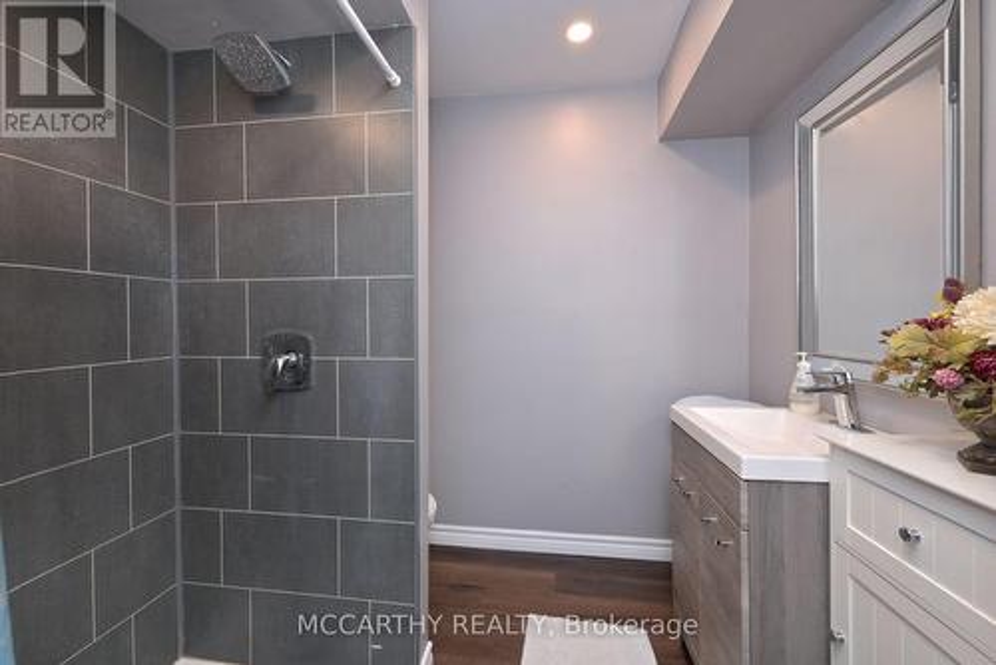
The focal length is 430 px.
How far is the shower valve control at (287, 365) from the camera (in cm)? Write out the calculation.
Opposite edges: (287, 331), (287, 392)
Real size ≈ 21.1 cm
Apparent size = 392 − 331 = 61 px
Depth = focal length × real size / apparent size = 430 × 21.1 / 61 = 148.7 cm
